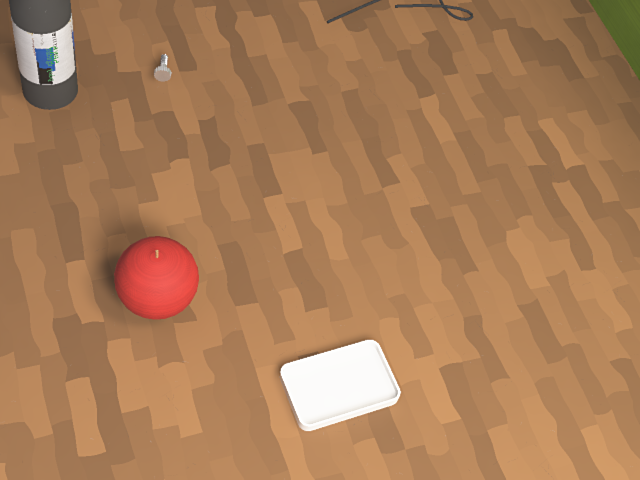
Work out how far the tray located at (339, 385) is from the camera's viewpoint. (Unit: millimeters)
=> 1000 mm.
Estimate how far from the lens point (14, 200) is. (Unit: millimeters)
=> 1072 mm.
How far is the bolt located at (162, 70) from where the picture was taken, in millimeters?
=> 1173 mm.
From this vantage point, how far off is point (332, 383), in millimeters?
=> 1000 mm.
For this image, determine the depth of point (0, 0). (Unit: millimeters)
=> 1224 mm.
Please tell me the depth of point (132, 291) as seen from the camera. (Unit: millimeters)
=> 967 mm.
